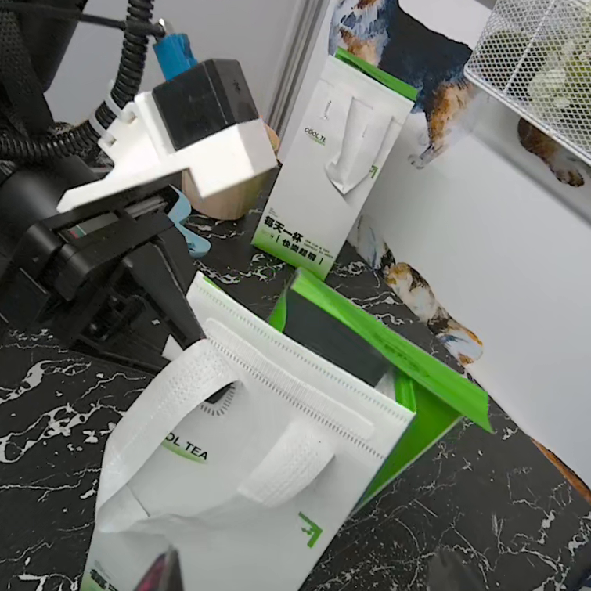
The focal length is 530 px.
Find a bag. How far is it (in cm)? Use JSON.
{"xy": [235, 475], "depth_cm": 25.5}
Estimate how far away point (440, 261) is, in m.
0.792
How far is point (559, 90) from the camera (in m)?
0.520
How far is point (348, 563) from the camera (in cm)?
47.0
